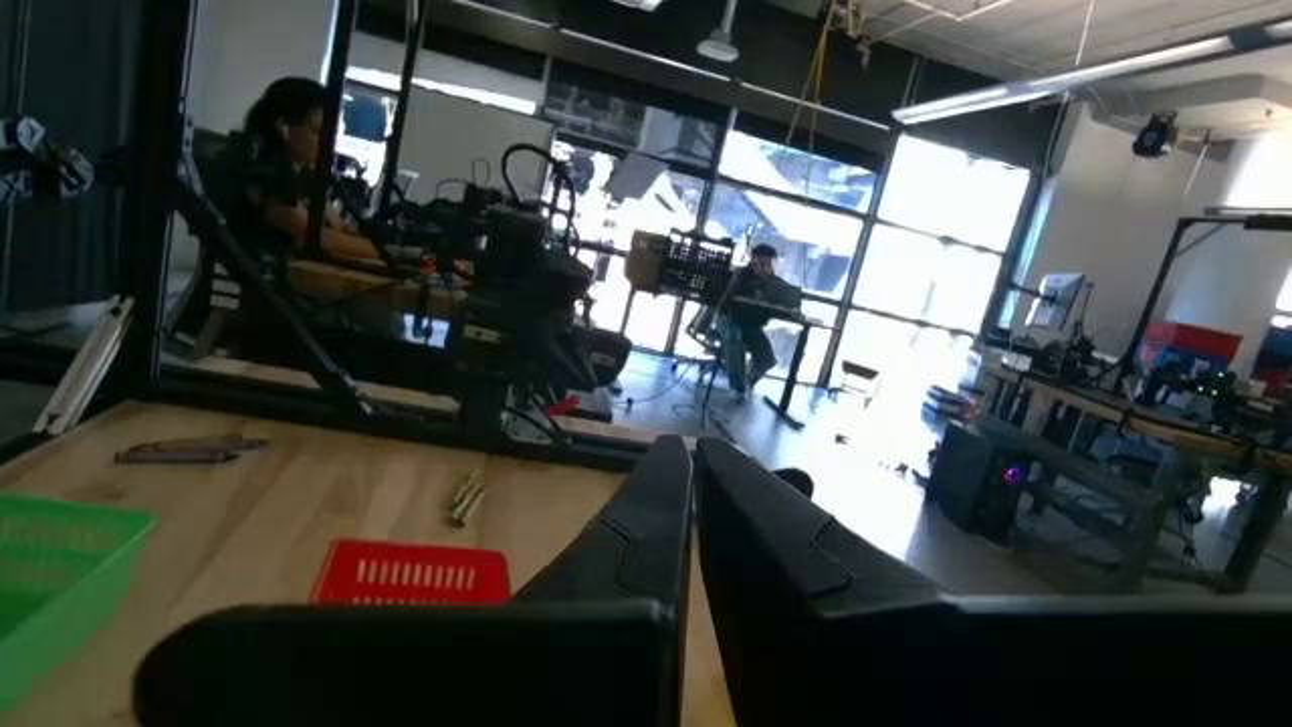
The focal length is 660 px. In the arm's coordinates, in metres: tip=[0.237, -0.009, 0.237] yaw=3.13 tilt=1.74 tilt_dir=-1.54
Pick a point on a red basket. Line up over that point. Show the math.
Red basket: at (378, 574)
Spot straight below the gripper: below the image
Offset right in the image ≈ -0.132 m
Offset up in the image ≈ 0.288 m
Image right, in the arm's axes = (cos(yaw), sin(yaw)) = (cos(3.13), sin(3.13)) = (-1.000, 0.012)
Image up, in the arm's axes = (-sin(yaw), cos(yaw)) = (-0.012, -1.000)
Move = offset right × image right + offset up × image up = -0.132 × (-1.000, 0.012) + 0.288 × (-0.012, -1.000) = (0.129, -0.290) m
New position = tip + move = (0.237, -0.009) + (0.129, -0.290) = (0.366, -0.299) m
Distance to move = √(0.129² + (-0.290)²) = 0.317 m
Lined up before moving (within 0.02 m)? 0.317 ≥ 0.02, so no
